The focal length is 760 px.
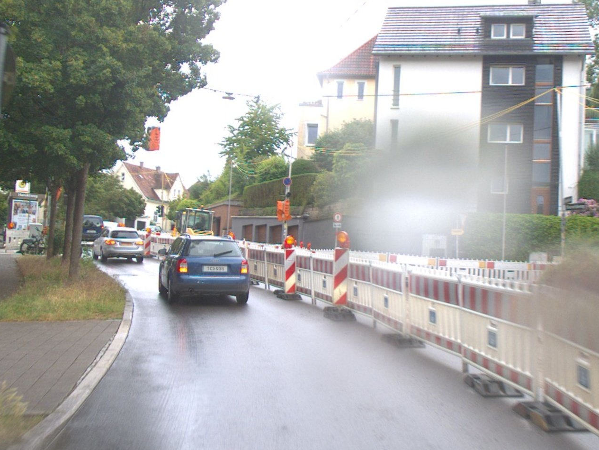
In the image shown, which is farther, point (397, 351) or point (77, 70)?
point (77, 70)

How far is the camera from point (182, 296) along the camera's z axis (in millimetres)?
16199

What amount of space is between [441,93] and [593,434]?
34303mm

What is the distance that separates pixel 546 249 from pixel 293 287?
19353 mm

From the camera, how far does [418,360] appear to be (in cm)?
952

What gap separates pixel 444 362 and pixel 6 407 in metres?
5.44

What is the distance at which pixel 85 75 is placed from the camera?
15.5 metres

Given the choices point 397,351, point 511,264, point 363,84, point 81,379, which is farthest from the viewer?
point 363,84

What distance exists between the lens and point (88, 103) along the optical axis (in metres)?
16.1

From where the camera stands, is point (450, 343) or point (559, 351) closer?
point (559, 351)

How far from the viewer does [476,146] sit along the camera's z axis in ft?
125

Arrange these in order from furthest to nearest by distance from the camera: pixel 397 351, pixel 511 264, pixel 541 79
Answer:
pixel 541 79 > pixel 511 264 > pixel 397 351

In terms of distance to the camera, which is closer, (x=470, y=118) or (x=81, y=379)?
(x=81, y=379)

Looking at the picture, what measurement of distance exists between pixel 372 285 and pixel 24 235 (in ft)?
89.0

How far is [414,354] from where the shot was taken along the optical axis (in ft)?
33.3

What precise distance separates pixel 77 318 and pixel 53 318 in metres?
0.38

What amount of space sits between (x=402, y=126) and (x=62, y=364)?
32.2 metres

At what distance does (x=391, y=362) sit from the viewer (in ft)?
30.2

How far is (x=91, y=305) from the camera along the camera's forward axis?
14.4 metres

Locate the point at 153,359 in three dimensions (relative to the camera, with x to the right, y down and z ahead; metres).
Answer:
(-1.74, 1.53, 9.23)

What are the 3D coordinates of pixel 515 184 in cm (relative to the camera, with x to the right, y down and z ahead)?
(1078, -193, 3755)

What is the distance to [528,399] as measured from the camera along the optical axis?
7.10 metres

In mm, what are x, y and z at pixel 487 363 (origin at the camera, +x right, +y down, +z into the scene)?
(2010, 1410, 8062)
